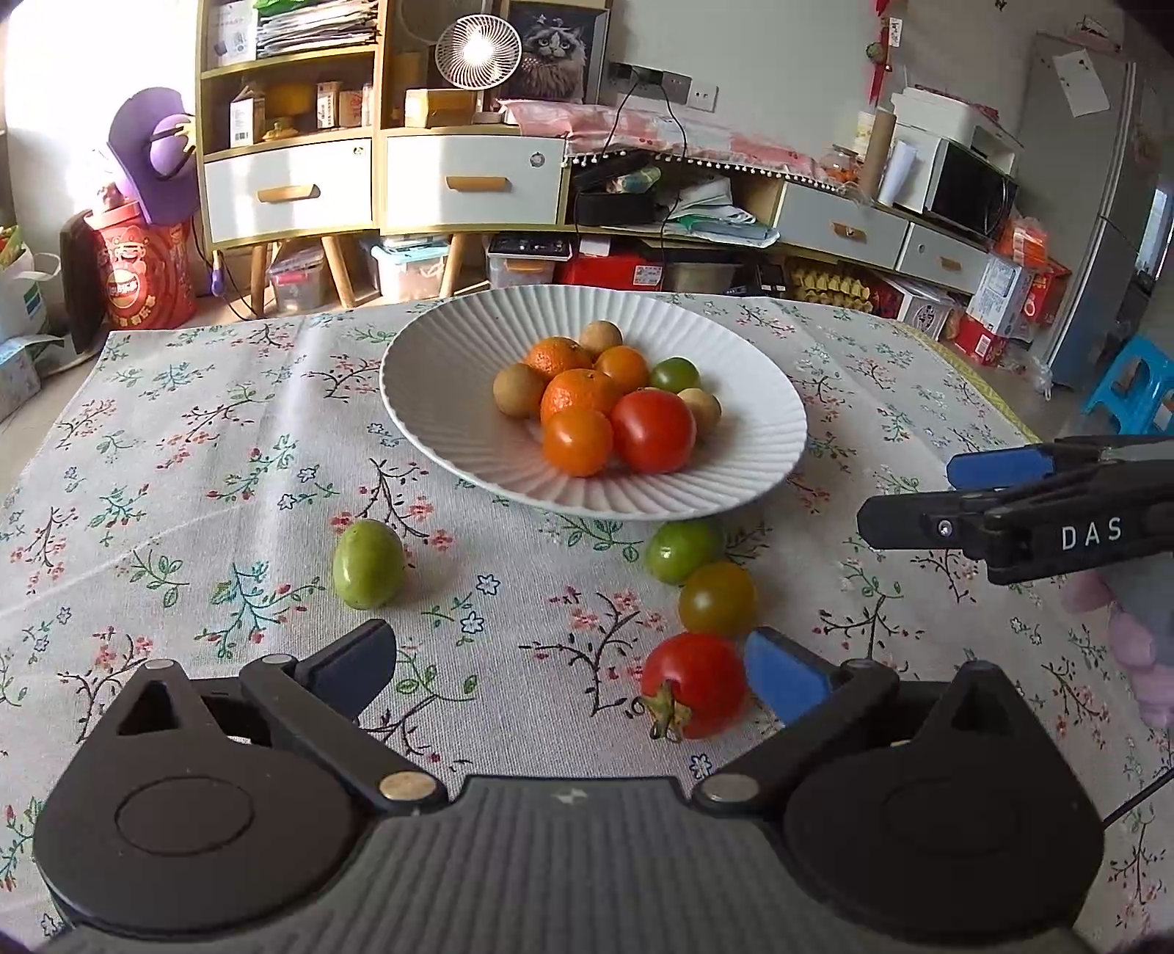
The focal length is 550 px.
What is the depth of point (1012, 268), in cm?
122.9
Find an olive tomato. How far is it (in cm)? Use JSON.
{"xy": [717, 599], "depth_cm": 19.0}
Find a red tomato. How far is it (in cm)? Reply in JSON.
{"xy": [694, 685], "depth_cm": 15.7}
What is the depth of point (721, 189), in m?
1.107
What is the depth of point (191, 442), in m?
0.241
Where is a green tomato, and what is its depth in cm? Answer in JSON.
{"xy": [684, 551], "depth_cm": 20.8}
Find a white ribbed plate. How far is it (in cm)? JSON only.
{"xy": [456, 410], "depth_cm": 24.8}
